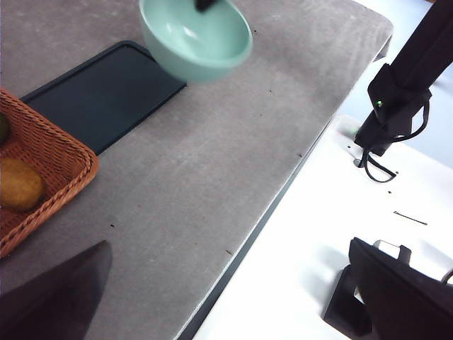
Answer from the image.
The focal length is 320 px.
Operator: Would the bowl seen at (195, 45) remain out ahead of the end effector after it moves 200 millimetres forward? Return a boolean.
Robot: true
Operator: how far to strafe and how far to raise or lower to aim at the bowl seen at (195, 45)
I need it in mm. A rough figure will do. Positive means right and up.
Robot: (-57, +78)
Operator: 700 millimetres forward along the gripper axis — would that still leave it short of the wicker basket seen at (65, 163)? Return a boolean.
Robot: false
Operator: In this wrist-cam shot, is the wicker basket seen at (65, 163) on the left or the right side of the fingers?
Robot: left
